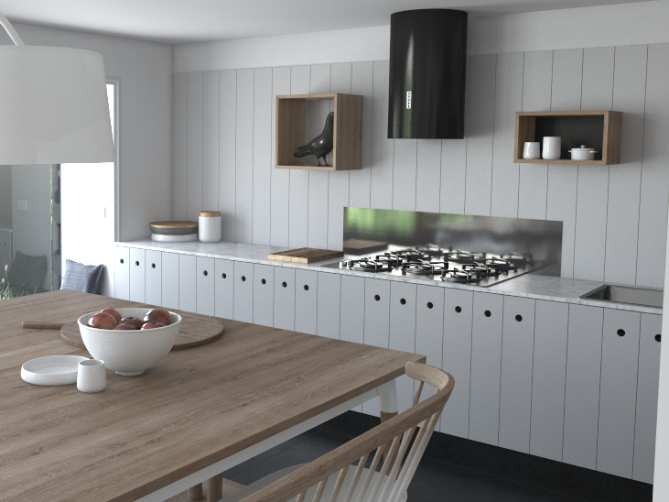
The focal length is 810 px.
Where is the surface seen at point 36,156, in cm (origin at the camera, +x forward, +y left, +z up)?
(189, 72, 23)

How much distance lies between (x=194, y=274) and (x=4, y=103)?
3.26 meters

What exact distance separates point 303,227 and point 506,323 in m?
1.71

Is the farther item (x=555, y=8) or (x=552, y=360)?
(x=555, y=8)

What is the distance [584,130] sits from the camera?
4.29m

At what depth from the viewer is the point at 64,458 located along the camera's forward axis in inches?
70.0

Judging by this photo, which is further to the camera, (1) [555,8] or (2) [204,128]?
(2) [204,128]

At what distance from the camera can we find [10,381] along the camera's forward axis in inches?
90.9

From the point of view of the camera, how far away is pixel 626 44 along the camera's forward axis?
415 cm

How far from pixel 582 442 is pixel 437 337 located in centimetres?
82

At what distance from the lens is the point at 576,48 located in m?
4.27

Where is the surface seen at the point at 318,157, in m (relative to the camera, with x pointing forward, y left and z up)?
(4.97, 0.10, 0.58)

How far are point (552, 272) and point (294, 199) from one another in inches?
67.4

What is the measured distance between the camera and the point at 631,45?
13.5 ft

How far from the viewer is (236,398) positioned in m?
2.24

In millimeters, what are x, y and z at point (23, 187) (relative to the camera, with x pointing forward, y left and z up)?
(5472, 2178, 442)

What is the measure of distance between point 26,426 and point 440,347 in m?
2.60

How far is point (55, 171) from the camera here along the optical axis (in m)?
5.68

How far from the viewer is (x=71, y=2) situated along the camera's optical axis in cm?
393

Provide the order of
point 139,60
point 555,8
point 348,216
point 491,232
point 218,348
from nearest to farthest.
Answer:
1. point 218,348
2. point 555,8
3. point 491,232
4. point 348,216
5. point 139,60

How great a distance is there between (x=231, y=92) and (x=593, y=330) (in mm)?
2902

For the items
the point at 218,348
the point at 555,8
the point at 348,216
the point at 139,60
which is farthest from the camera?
the point at 139,60

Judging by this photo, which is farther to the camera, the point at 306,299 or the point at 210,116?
the point at 210,116
